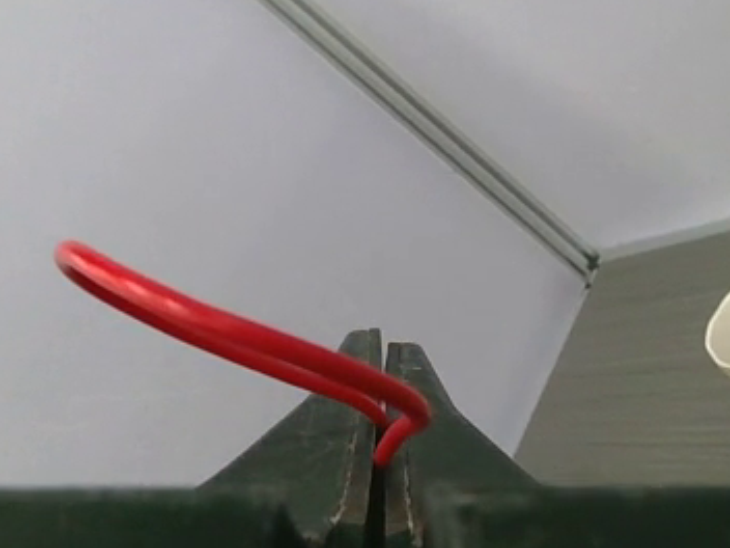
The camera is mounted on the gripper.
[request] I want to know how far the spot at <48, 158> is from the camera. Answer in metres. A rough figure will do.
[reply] 0.76 metres
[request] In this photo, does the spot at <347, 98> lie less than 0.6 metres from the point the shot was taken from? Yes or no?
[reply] no
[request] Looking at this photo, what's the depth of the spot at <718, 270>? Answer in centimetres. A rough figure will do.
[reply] 77 centimetres
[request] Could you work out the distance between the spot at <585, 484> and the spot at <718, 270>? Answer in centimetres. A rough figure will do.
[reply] 24 centimetres
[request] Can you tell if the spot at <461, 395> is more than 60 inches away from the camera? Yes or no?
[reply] no
